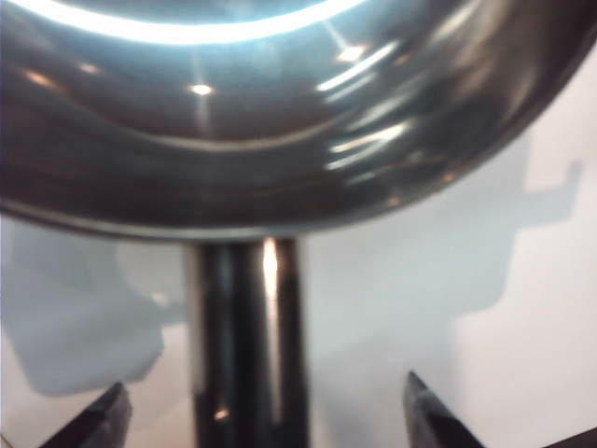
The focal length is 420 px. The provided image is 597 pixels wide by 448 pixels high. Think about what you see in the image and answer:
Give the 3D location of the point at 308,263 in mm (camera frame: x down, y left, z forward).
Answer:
(11, -1, 124)

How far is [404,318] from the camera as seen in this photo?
0.462 ft

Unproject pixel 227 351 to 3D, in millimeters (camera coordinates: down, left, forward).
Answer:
(38, 24, 126)

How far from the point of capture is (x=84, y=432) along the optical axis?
0.080 metres

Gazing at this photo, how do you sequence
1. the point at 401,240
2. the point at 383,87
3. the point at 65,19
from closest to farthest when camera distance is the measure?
the point at 65,19 → the point at 383,87 → the point at 401,240

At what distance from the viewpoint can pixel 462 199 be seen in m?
0.127

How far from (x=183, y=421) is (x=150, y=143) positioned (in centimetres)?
9.1

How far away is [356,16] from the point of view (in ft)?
0.322

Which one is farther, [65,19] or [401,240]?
[401,240]

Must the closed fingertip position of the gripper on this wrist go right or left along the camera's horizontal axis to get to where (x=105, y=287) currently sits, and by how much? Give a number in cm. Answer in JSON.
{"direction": "left", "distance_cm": 4.4}

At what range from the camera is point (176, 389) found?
0.132 metres

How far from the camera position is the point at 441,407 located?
0.084 meters

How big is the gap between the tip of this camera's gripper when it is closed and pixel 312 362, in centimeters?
4.7

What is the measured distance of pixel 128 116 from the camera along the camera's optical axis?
9.7 centimetres

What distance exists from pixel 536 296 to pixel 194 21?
0.139m

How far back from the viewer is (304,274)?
125 mm

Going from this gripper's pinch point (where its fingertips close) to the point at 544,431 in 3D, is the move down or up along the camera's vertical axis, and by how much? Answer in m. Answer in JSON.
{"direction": "down", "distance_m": 0.053}

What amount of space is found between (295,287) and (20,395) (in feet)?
0.275

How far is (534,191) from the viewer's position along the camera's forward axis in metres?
0.131

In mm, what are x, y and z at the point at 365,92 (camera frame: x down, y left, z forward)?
(-33, -15, 106)

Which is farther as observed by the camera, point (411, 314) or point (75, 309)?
point (411, 314)

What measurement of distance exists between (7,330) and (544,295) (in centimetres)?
16.8

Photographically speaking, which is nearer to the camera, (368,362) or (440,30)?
(440,30)

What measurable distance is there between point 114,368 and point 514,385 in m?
0.147

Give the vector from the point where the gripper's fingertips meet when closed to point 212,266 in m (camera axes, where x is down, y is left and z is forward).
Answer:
(-0.027, 0.017, 0.021)

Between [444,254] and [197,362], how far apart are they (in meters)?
0.083

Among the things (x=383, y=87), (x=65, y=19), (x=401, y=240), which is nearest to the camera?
(x=65, y=19)
